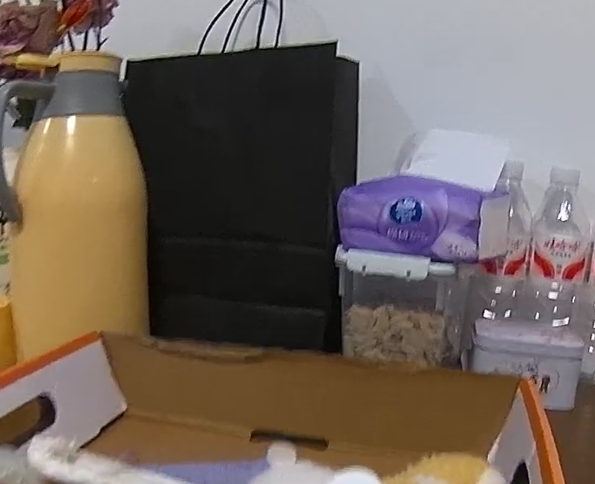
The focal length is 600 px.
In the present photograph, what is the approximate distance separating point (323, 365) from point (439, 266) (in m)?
0.163

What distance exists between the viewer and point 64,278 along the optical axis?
0.509m

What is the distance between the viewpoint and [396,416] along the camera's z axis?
397 millimetres

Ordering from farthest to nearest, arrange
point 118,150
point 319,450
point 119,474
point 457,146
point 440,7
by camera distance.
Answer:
point 440,7 > point 457,146 > point 118,150 > point 319,450 > point 119,474

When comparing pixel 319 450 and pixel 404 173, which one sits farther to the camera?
pixel 404 173

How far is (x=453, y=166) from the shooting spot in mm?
568

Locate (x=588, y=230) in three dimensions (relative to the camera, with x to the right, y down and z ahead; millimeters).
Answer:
(301, -23, 574)

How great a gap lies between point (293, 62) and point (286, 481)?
16.58 inches

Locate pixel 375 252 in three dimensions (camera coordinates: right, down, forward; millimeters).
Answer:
(70, 9, 538)

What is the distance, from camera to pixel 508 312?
0.590 m

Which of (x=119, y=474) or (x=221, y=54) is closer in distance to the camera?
(x=119, y=474)

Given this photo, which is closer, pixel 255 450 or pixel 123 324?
pixel 255 450

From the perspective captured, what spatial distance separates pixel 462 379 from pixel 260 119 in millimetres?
336

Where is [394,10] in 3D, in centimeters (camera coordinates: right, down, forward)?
(10.4, -27.4, 64.9)

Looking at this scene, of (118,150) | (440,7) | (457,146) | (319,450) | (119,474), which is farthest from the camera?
(440,7)

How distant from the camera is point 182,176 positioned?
62.9 cm

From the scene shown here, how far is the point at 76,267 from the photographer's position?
51.1cm

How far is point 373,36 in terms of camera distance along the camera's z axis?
2.161ft

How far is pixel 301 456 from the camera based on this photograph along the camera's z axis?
39.6cm

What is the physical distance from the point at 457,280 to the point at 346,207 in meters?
0.123

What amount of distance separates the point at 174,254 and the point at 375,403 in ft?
1.034

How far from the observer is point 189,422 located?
44.3cm

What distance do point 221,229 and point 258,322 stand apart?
0.104 metres
